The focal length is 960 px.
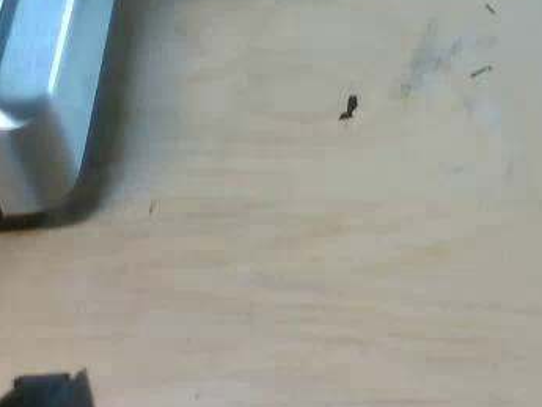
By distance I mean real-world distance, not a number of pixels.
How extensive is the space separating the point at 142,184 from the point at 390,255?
102mm

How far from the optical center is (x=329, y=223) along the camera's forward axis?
1.149 feet

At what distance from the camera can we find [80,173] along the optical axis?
383 millimetres

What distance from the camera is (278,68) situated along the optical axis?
40.2cm

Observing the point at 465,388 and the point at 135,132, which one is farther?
the point at 135,132

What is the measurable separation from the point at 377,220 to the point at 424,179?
2.5cm

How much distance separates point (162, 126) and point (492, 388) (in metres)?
0.171

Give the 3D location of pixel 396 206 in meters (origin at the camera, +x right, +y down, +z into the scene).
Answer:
(0.046, 0.001, 0.350)

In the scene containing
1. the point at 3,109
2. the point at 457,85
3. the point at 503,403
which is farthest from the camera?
the point at 457,85

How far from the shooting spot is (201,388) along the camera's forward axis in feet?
1.044

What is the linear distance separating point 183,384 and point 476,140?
5.62 inches

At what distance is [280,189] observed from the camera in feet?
1.192

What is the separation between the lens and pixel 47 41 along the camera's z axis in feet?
1.164

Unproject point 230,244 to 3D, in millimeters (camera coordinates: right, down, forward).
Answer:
(-15, 15, 352)

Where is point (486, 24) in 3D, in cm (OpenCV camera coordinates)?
(9.1, -7.6, 39.9)

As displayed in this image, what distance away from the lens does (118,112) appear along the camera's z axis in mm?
401

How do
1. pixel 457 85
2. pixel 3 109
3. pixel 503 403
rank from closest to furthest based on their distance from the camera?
1. pixel 503 403
2. pixel 3 109
3. pixel 457 85

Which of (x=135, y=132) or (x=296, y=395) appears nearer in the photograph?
(x=296, y=395)

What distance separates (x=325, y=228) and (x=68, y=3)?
0.127 meters

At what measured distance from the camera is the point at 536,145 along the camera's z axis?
0.357 m

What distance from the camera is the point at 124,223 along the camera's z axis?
365 millimetres

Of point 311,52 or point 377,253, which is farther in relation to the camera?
point 311,52

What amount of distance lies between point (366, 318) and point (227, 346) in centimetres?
4.8
